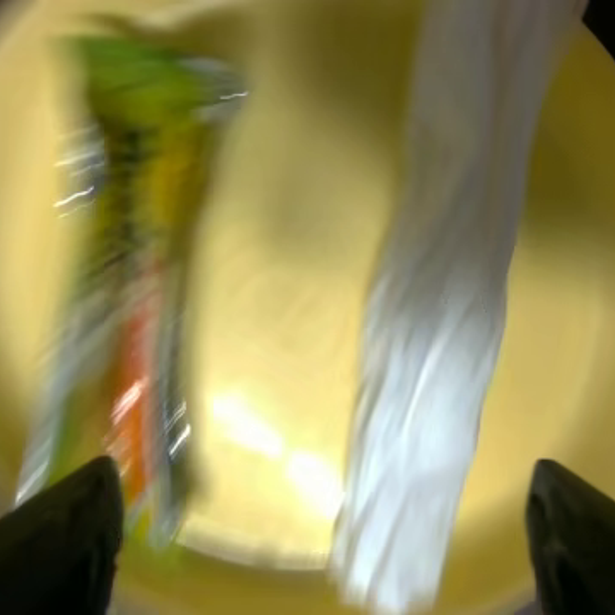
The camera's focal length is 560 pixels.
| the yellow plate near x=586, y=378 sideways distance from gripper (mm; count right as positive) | 70 |
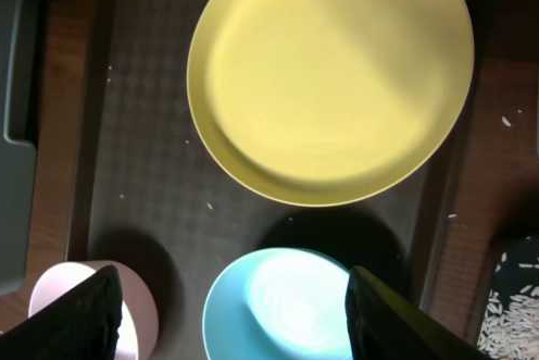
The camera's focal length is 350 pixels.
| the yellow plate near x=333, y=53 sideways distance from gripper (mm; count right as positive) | 71 |
